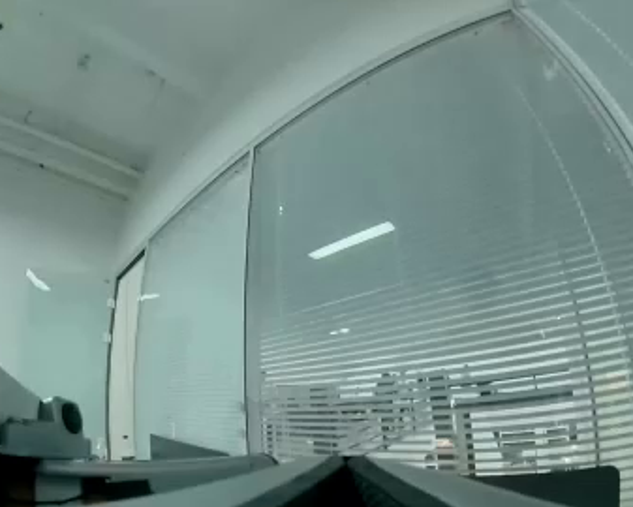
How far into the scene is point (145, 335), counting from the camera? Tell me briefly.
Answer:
About 1.50m from the camera.
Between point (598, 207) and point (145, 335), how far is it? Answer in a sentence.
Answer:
I'd say 1.99m.
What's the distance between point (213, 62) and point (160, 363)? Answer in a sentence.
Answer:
I get 2.01m.
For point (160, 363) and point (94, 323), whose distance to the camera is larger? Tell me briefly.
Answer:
Point (94, 323), I'd say.
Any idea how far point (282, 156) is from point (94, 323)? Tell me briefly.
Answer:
Around 1.99m.
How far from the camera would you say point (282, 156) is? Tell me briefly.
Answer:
Depth: 1.19m.
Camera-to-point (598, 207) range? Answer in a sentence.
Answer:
Point (598, 207) sits about 0.45m away.
